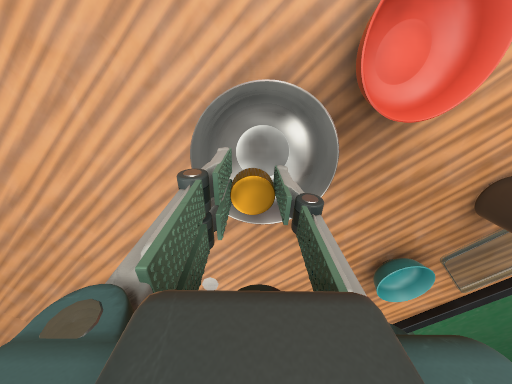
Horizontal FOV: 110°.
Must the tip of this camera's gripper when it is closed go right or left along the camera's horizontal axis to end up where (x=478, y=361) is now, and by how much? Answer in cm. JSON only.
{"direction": "right", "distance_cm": 4.6}

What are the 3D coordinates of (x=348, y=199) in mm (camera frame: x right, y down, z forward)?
(154, 12, 302)

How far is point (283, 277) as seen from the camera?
1.283 feet

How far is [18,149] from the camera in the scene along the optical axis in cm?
25.8

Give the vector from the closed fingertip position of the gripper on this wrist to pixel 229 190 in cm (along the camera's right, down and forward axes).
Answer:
(-2.3, 0.5, 0.2)

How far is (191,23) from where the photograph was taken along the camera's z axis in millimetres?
197

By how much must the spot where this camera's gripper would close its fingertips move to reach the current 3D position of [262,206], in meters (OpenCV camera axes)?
(0.010, 0.021, 0.013)

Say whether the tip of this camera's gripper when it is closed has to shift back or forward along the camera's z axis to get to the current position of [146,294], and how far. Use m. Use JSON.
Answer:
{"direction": "back", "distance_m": 0.120}

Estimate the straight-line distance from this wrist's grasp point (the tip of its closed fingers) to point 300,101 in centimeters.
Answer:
10.7

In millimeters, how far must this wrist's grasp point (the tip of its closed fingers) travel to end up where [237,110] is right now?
104

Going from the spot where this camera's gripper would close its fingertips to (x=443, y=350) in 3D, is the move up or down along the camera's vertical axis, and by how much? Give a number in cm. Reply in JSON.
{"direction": "down", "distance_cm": 3.8}

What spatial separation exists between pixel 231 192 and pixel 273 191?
0.04m

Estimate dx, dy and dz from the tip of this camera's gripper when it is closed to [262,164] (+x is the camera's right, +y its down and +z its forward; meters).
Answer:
(0.012, -0.034, 0.089)

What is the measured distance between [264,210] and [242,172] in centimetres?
4.6

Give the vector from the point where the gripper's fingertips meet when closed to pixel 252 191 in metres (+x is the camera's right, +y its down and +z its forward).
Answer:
(-0.001, 0.006, 0.004)

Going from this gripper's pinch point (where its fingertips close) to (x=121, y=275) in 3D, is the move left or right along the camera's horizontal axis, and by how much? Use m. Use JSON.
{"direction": "left", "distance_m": 0.040}

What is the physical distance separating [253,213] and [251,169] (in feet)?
0.15

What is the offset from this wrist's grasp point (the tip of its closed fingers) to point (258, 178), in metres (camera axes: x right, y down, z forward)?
(0.005, -0.007, -0.002)

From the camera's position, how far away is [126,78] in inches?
8.65

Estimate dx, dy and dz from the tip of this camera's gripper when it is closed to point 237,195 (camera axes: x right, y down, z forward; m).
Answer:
(-0.016, 0.010, 0.006)
